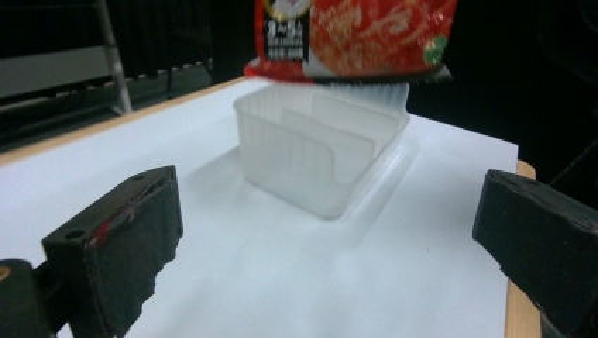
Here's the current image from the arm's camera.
Determine the additional camera distance of the spot at (40, 179) over the divided tray located at (318, 152). (Unit: inches) Tell me briefly.

2.2 inches.

Any idea how far the divided tray located at (318, 152) is from the spot at (174, 27) (inches)? Tell me briefly.

About 99.2 inches.

Which is further into the scene, the spot at (365, 221) or the spot at (131, 128)? Answer in a sentence.

The spot at (131, 128) is the more distant one.

